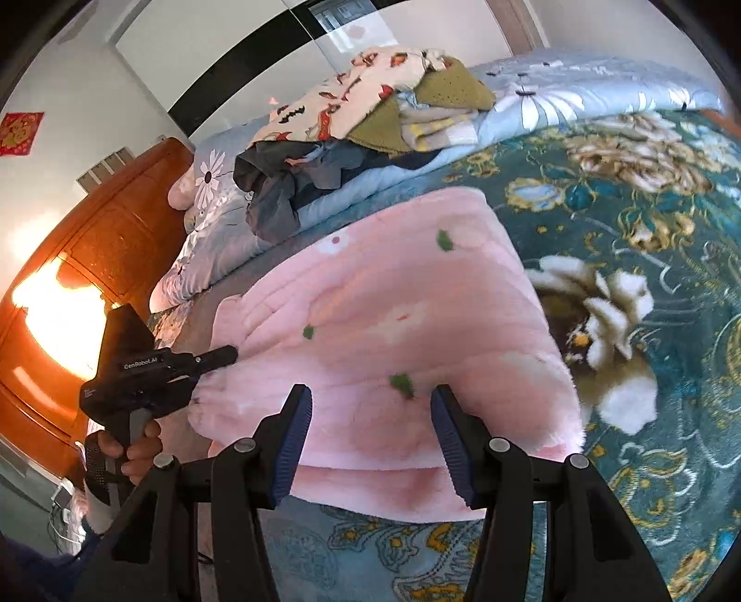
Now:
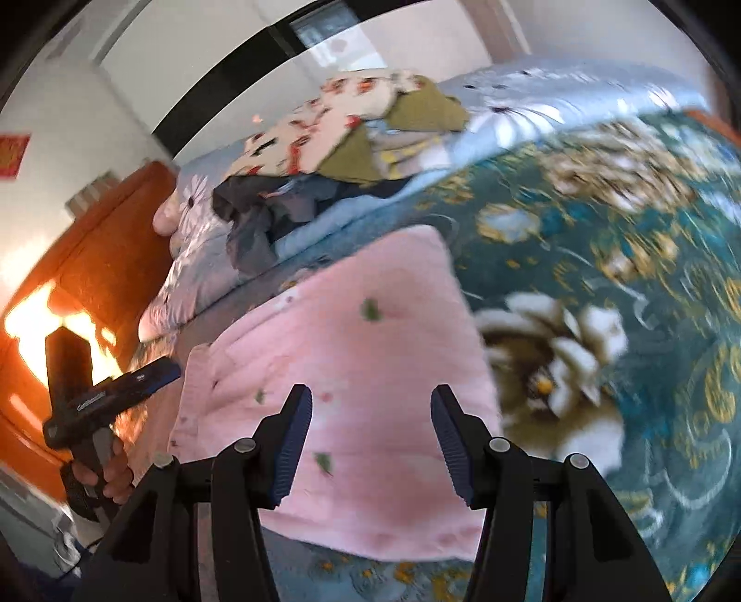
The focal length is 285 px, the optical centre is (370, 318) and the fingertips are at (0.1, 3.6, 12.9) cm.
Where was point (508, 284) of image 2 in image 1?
[539, 248]
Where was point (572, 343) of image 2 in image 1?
[604, 303]
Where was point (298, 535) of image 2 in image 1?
[321, 498]
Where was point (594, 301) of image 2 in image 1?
[624, 268]
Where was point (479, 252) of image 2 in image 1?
[509, 219]
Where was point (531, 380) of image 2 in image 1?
[568, 334]
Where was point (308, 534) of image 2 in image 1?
[331, 496]
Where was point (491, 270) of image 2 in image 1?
[522, 235]
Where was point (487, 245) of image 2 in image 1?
[517, 213]
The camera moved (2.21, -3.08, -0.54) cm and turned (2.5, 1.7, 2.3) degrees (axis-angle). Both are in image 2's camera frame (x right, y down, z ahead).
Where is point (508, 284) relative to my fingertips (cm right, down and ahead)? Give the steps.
In image 1: (539, 248)
Lens distortion: too large to triangulate
Depth by eye ≈ 24.0 cm
Right of the camera ≈ 12.8 cm
Down from the camera ≈ -3.1 cm
Offset = (right, down, depth) - fingertips = (12.8, -3.1, 24.0) - (0.1, 3.6, 12.9) = (12.7, -6.7, 11.1) cm
Between the fingers? no
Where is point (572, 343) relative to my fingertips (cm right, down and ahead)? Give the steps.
In image 1: (604, 303)
Lens distortion: too large to triangulate
Depth by eye ≈ 17.4 cm
Right of the camera ≈ 15.2 cm
Down from the camera ≈ 1.9 cm
Offset = (right, down, depth) - fingertips = (15.2, 1.9, 17.4) - (0.1, 3.6, 12.9) = (15.1, -1.7, 4.5) cm
Between the fingers? no
